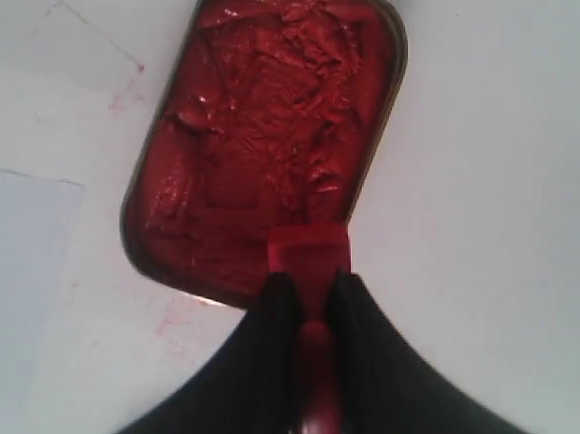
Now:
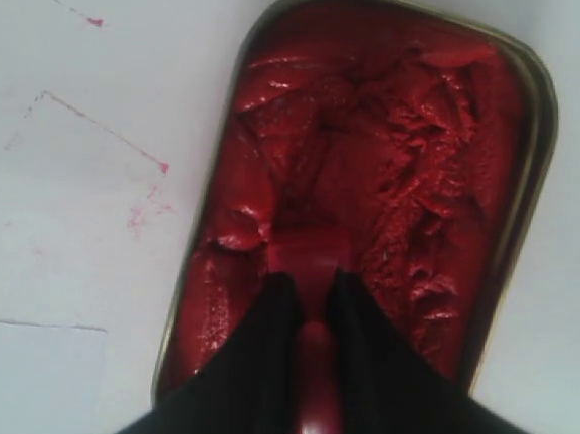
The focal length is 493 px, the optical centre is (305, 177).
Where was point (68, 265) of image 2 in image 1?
[60, 134]
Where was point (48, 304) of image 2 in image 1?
[40, 162]
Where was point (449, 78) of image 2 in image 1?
[345, 27]
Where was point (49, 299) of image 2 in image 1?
[41, 158]
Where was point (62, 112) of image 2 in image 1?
[73, 17]
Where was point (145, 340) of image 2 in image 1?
[111, 199]
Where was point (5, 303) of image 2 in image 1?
[6, 156]
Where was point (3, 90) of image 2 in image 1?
out of view
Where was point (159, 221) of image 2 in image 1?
[134, 110]
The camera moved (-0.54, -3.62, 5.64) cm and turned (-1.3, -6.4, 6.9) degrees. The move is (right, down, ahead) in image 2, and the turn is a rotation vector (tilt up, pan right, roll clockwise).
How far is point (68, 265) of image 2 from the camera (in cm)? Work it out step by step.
Same point in image 1: (60, 134)
Lens distortion: small
Without the rotation = (60, 134) rotated by (1.3, 6.4, -6.9) degrees = (121, 150)
Disparity in y = 150 - 265 = -115 px
Pixels from centre = 150 - 177 = -27 px
Depth = (focal length · move down - pixels from centre · move ahead) / disparity = (493 · (-3.62) - (-27) · 5.64) / (-115) = (-1784.66 - (-152.28)) / (-115) = -1632.38 / (-115) = 14.2 cm
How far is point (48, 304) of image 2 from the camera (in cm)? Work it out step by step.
Same point in image 1: (40, 162)
Lens distortion: small
Without the rotation = (40, 162) rotated by (1.3, 6.4, -6.9) degrees = (107, 179)
Disparity in y = 179 - 304 = -125 px
Pixels from centre = 179 - 177 = 2 px
Depth = (focal length · move down - pixels from centre · move ahead) / disparity = (493 · (-3.62) - 2 · 5.64) / (-125) = (-1784.66 - 11.28) / (-125) = -1795.94 / (-125) = 14.4 cm
